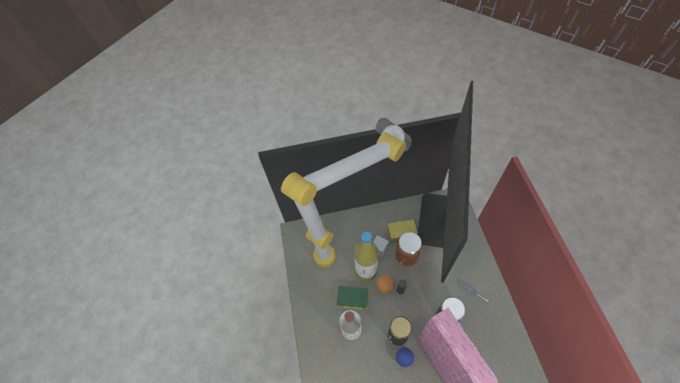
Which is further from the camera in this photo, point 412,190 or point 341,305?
point 412,190

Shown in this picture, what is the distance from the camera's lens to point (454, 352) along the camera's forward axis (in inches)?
37.55

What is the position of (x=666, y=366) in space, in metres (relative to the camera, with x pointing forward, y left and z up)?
(1.735, -1.470, -0.787)

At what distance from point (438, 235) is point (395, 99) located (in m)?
1.47

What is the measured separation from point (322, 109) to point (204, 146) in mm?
825

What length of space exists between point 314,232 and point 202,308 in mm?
1147

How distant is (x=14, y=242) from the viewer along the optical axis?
2.24 metres

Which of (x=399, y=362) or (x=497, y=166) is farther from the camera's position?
(x=497, y=166)

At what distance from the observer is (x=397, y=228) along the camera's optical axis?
1.42 meters

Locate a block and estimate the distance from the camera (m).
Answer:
(381, 245), 1.376 m

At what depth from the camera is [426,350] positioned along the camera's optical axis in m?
1.21

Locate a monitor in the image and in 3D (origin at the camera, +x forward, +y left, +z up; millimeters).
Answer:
[455,197], at (1179, -354, -17)

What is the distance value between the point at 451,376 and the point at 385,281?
1.139 ft

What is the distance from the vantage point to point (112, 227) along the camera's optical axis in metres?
2.26

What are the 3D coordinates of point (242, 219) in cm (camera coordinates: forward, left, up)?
(224.0, 56.6, -16.1)

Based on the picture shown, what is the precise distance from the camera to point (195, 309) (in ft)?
6.51

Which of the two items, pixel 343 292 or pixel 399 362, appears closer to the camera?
pixel 399 362

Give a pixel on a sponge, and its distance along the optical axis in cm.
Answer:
[400,229], 141.7 cm

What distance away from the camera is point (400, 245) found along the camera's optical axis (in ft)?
4.24

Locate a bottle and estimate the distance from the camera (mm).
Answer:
(351, 325), 1124 mm

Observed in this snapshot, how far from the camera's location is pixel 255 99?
2723 mm
